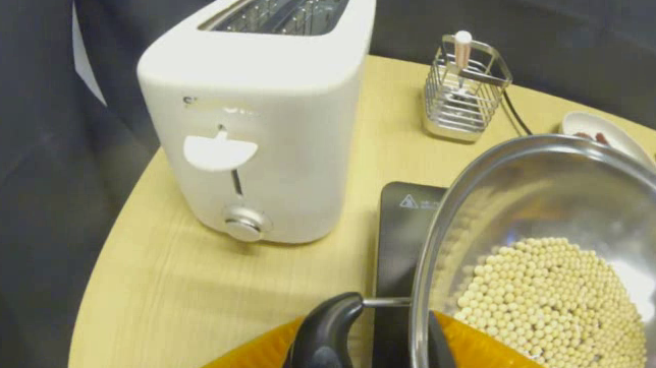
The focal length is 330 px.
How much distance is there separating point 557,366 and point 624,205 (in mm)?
160

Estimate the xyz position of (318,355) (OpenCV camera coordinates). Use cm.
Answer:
(-0.6, 7.5, 11.0)

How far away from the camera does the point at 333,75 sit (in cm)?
13.1

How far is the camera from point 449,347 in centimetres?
10.5

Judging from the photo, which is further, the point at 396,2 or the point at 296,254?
the point at 396,2

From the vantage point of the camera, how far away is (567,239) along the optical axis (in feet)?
0.688

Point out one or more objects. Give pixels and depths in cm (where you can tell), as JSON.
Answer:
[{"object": "black induction cooktop", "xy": [402, 231]}, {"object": "white toaster", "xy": [260, 119], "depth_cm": 14.4}, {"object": "wire basket", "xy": [466, 88]}]

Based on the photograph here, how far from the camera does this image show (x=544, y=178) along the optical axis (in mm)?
195

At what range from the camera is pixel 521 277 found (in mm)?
194

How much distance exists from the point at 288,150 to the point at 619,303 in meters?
0.291

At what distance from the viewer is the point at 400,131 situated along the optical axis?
0.337 meters

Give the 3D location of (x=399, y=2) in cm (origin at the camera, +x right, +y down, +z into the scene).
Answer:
(10.3, -32.9, 43.4)

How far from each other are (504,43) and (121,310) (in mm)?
657

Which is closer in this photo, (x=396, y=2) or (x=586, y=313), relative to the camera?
(x=586, y=313)

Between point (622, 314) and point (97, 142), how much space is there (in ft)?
2.535

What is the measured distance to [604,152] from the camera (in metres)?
0.179

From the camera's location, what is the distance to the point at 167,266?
224mm

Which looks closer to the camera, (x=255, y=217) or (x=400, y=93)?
(x=255, y=217)
